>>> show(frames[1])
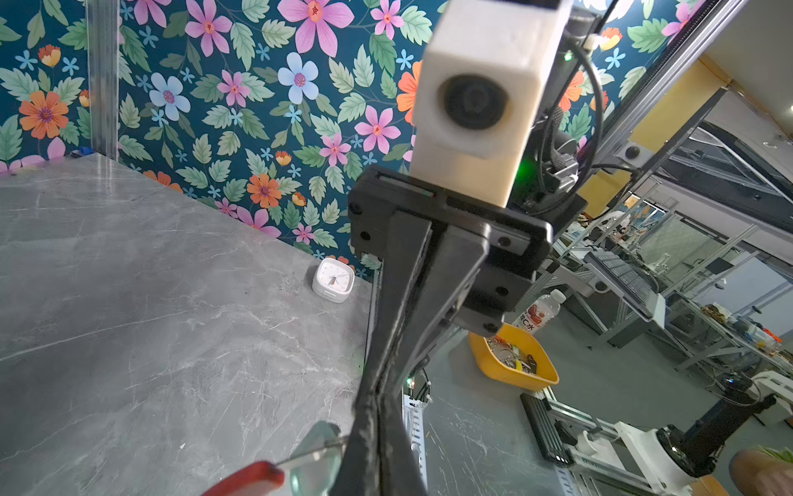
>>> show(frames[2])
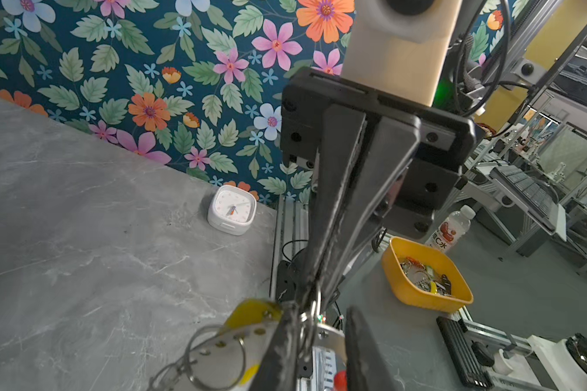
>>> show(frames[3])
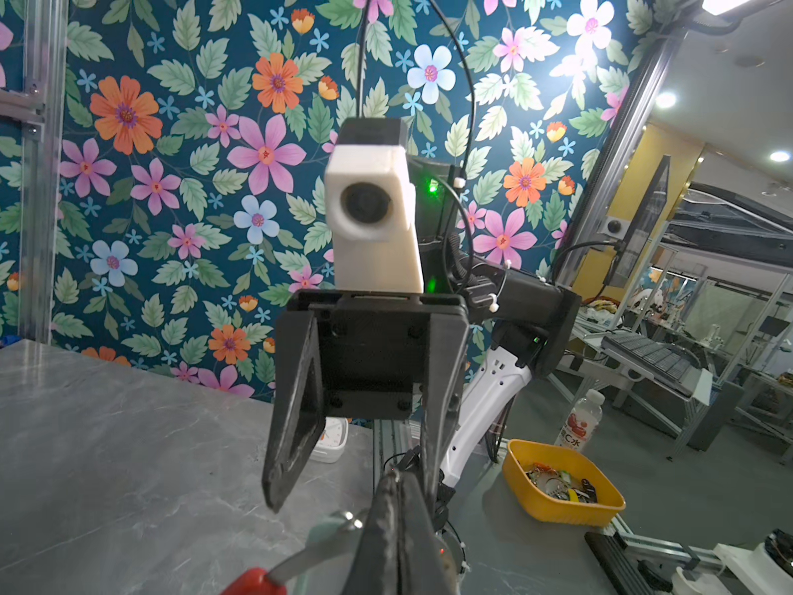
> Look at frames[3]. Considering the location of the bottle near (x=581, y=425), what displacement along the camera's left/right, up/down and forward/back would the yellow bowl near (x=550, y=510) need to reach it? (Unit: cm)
17.0 centimetres to the right, 8.3 centimetres up and 20.8 centimetres forward
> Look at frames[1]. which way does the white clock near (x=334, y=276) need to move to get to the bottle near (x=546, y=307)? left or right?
Right
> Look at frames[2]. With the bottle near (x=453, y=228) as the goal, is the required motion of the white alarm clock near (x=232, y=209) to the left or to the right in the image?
Right
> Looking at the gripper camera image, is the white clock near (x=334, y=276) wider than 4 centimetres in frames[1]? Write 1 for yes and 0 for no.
1
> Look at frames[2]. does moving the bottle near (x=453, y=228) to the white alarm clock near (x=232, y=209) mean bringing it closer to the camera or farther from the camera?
Closer
